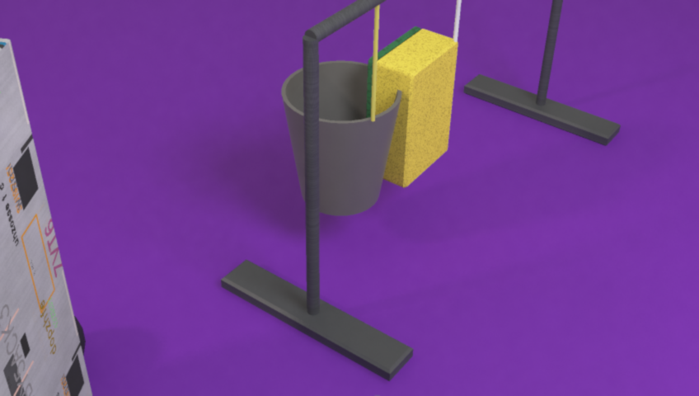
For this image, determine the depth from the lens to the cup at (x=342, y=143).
The cup at (x=342, y=143) sits 26.3 in from the camera.
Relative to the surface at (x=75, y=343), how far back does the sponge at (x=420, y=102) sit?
The depth gap between the surface at (x=75, y=343) and the farther sponge at (x=420, y=102) is 4.8 in.
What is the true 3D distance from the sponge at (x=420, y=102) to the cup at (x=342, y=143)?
The 3D distance between the sponge at (x=420, y=102) and the cup at (x=342, y=143) comes to 3.0 in.
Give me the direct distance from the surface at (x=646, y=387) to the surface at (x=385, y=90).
The 3D distance between the surface at (x=646, y=387) and the surface at (x=385, y=90) comes to 11.3 in.
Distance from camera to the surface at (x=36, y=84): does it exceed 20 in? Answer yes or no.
yes
